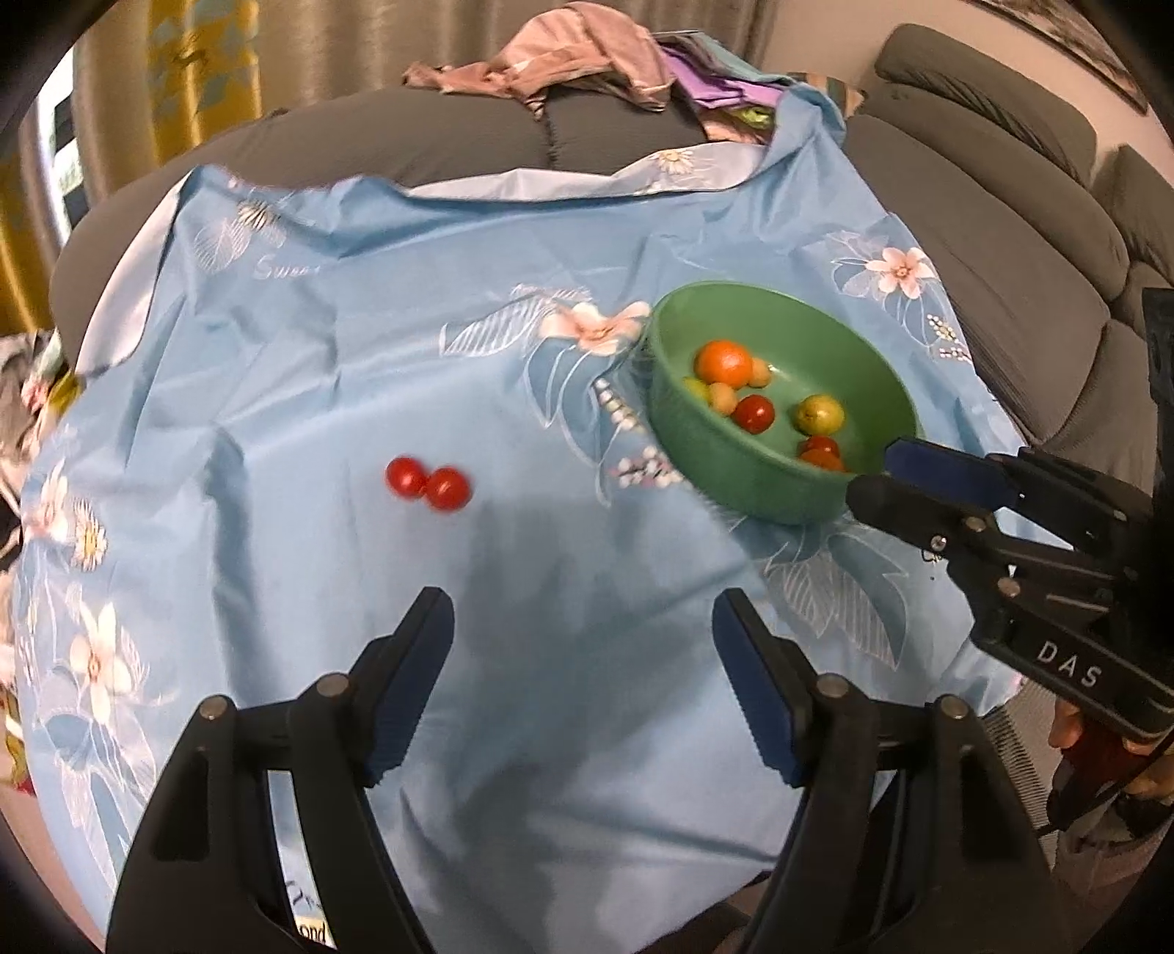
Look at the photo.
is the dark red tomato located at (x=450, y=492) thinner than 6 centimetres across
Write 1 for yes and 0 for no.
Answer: 1
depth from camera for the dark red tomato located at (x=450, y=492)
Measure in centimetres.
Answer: Somewhere near 25.7 centimetres.
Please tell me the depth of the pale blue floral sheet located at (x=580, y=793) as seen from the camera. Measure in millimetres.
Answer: About 171 millimetres.
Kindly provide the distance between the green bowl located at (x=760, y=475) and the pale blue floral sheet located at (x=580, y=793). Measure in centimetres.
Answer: They're about 18.4 centimetres apart.
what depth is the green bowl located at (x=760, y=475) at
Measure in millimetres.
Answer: Roughly 228 millimetres.
